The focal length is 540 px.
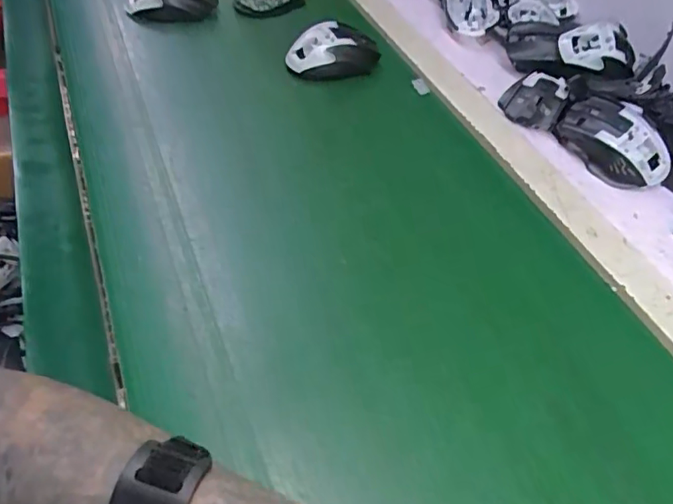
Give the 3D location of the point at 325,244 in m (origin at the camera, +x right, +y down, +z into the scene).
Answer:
(-0.010, -0.006, 0.473)

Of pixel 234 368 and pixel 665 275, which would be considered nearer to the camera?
pixel 234 368

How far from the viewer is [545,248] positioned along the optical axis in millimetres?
491

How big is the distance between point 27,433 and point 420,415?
0.255 m

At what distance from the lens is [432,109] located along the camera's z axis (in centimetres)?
62.7

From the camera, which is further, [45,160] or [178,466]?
[45,160]

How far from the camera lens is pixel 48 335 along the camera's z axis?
0.392 m

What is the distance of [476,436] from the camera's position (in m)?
0.386

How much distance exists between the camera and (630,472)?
14.56 inches

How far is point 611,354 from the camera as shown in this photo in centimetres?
42.4

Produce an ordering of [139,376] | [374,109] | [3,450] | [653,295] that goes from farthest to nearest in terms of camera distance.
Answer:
[374,109] → [653,295] → [139,376] → [3,450]

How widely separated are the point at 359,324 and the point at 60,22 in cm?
58.2

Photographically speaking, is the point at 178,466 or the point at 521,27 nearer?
the point at 178,466

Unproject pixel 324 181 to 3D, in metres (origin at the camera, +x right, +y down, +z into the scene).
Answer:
(-0.012, -0.069, 0.522)

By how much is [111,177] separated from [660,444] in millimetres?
504

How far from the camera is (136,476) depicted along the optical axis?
9.92 inches

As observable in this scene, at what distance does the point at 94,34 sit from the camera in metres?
0.705

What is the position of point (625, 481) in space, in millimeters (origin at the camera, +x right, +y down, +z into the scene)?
(197, 157, 367)

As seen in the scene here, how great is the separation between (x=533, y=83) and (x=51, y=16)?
0.617m

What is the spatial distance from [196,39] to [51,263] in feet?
1.318

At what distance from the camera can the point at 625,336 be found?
43.7cm

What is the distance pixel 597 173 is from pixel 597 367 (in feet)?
0.809

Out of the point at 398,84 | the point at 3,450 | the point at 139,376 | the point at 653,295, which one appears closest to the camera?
the point at 3,450
